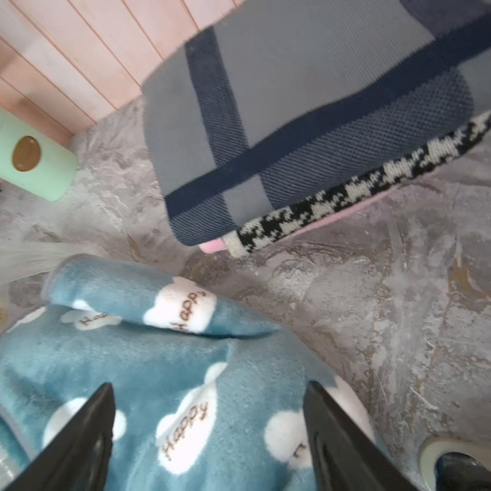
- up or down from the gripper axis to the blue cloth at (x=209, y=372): down
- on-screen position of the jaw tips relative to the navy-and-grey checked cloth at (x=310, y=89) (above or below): below
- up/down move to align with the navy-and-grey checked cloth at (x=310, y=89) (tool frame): up 9.2 centimetres
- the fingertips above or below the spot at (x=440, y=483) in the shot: above
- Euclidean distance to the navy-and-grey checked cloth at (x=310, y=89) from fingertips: 20.0 centimetres
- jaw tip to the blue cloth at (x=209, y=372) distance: 10.8 centimetres
